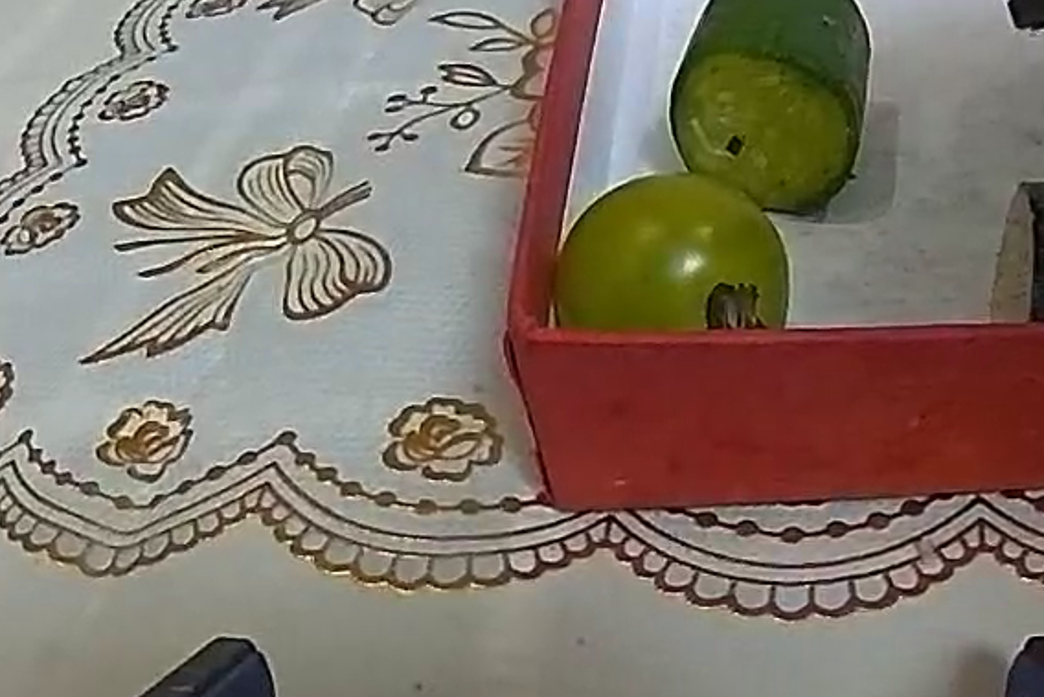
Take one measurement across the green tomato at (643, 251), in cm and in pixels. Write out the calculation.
Real span ~ 3.1 cm
Opposite edges: (561, 251), (783, 251)
Span in pixels = 783 - 561 = 222 px
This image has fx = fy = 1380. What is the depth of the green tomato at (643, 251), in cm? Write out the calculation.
Depth = focal length * real span / span in pixels = 1380 * 3.1 / 222 = 19.3 cm
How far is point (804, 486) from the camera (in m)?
0.19
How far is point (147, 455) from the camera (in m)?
0.21
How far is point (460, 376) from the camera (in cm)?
22.1
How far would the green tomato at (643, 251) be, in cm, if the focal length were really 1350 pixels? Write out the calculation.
Depth = focal length * real span / span in pixels = 1350 * 3.1 / 222 = 18.9 cm
